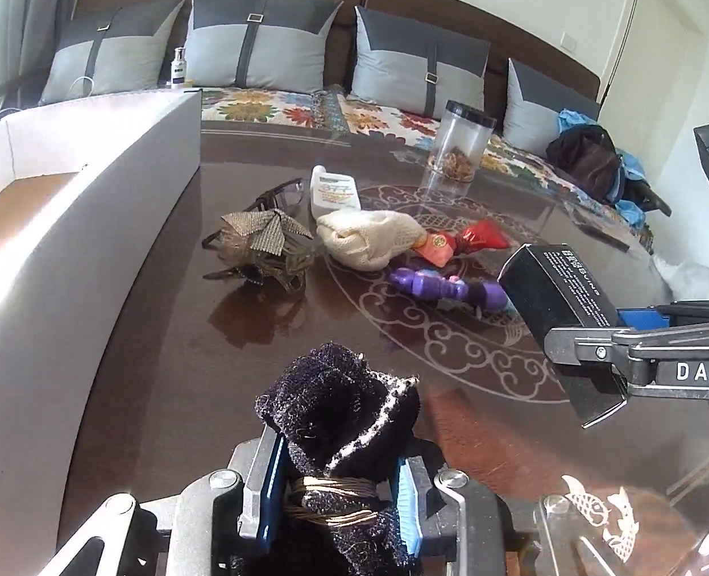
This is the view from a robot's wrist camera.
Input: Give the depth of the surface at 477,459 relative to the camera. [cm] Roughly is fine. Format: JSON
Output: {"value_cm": 19}
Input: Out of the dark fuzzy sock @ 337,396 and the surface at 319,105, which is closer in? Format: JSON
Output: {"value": "dark fuzzy sock @ 337,396"}
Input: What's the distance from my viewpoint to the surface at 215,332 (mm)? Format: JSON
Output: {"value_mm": 214}
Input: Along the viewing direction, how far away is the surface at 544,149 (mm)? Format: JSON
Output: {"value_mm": 1287}
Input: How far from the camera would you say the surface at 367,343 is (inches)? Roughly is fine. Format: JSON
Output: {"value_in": 9}
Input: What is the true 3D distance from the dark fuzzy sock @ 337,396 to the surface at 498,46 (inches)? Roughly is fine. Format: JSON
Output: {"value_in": 66}
